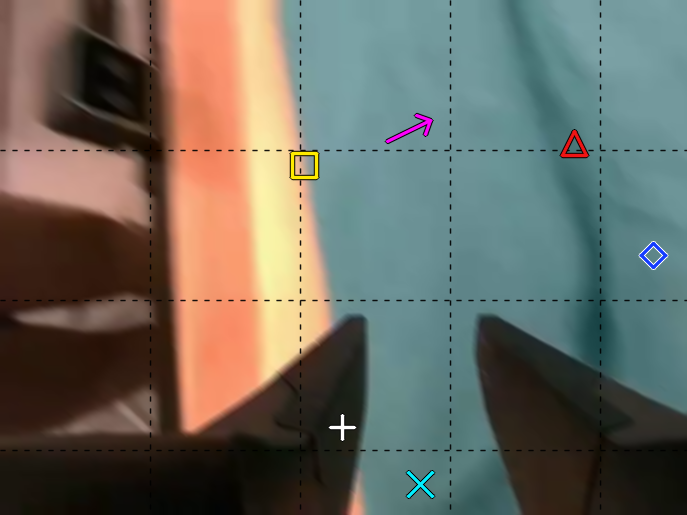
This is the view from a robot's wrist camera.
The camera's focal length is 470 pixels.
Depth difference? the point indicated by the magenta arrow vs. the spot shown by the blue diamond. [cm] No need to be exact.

5 cm

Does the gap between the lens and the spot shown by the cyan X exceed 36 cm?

no

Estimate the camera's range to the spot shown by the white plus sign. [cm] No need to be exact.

7 cm

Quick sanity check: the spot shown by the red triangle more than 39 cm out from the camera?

no

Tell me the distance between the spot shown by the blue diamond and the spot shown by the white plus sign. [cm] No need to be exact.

12 cm

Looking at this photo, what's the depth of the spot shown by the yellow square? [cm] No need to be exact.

22 cm

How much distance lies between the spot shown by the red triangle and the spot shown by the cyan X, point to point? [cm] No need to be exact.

14 cm

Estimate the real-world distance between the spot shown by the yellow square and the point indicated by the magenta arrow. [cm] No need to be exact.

6 cm

